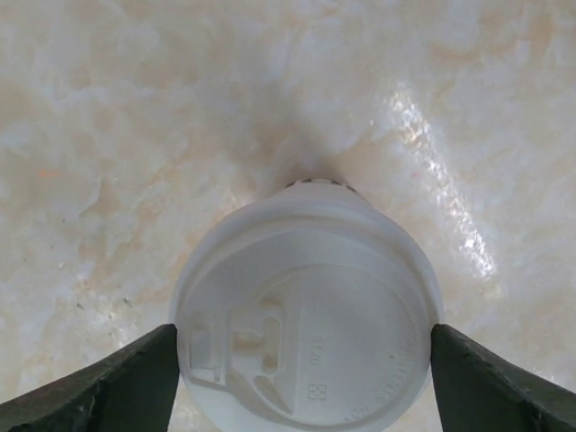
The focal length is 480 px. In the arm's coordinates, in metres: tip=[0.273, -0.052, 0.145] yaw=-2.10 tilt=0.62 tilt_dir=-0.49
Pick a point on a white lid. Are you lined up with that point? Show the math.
White lid: pixel (306, 299)
Going straight down, the gripper lands at: (305, 332)
Gap right in the image ≈ 0.000 m
Gap up in the image ≈ 0.014 m
Image right, in the arm's axes = (cos(yaw), sin(yaw)) = (cos(-2.10), sin(-2.10)) = (-0.505, -0.863)
Image up, in the arm's axes = (-sin(yaw), cos(yaw)) = (0.863, -0.505)
Move = gap right × image right + gap up × image up = 0.000 × (-0.505, -0.863) + 0.014 × (0.863, -0.505) = (0.012, -0.007) m
Target = tip + move = (0.273, -0.052) + (0.012, -0.007) = (0.285, -0.059) m
Distance to move = √(0.012² + (-0.007)²) = 0.014 m
Lined up (within 0.02 m)? 0.014 < 0.02, so yes
